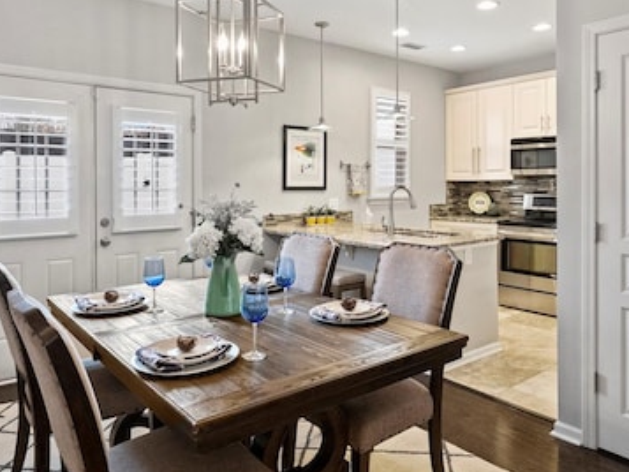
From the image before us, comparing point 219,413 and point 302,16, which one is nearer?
point 219,413

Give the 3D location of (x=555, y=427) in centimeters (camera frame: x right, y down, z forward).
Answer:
(129, 100, 288)

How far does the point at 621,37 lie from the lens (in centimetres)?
243

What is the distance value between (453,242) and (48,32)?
127 inches

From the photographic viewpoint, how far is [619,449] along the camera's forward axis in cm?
262

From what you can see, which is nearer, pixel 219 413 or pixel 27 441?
pixel 219 413

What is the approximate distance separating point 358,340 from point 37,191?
2.75m

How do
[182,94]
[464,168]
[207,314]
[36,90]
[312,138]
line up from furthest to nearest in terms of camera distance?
[464,168] > [312,138] > [182,94] > [36,90] > [207,314]

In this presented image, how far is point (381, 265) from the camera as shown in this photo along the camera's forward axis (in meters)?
2.64

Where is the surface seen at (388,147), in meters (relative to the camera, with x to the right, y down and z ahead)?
(0.84, -1.02, 5.87)

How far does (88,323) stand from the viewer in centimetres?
223

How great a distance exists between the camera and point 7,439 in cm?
287

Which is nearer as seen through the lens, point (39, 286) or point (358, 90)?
point (39, 286)

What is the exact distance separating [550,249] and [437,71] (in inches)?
102

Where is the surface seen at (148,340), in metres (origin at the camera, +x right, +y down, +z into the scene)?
(-0.60, 0.37, 1.98)

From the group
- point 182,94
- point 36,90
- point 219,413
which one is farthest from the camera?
point 182,94

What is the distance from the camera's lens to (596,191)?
2.60m

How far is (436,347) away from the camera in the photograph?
1892mm

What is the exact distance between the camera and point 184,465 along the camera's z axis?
1.59 meters

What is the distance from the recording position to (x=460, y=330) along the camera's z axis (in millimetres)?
3886

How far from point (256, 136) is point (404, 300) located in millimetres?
2789

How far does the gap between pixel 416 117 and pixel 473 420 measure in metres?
3.94

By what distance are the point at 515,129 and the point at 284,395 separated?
5.04 metres
